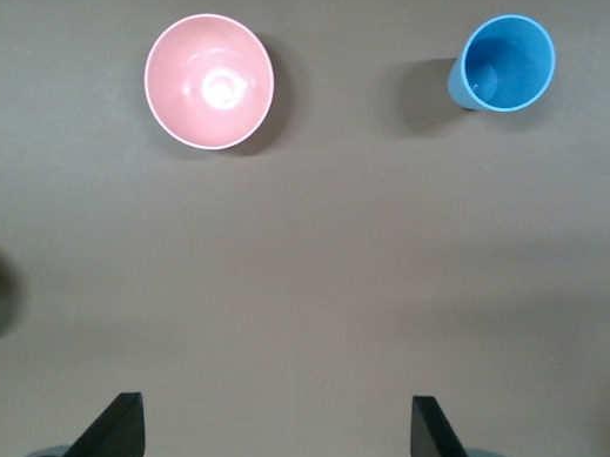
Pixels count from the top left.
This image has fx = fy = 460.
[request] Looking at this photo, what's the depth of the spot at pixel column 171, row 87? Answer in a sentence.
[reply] It's about 50.6 cm away.
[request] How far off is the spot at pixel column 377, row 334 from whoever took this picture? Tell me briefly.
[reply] Estimated at 56.1 cm.
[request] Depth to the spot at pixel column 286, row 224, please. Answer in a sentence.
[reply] The spot at pixel column 286, row 224 sits about 55.0 cm away.
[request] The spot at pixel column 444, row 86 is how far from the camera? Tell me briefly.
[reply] 51.7 cm, roughly.
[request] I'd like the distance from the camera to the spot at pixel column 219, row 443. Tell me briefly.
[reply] Depth: 59.6 cm.
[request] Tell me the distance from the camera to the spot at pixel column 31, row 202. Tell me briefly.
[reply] Roughly 56.9 cm from the viewpoint.
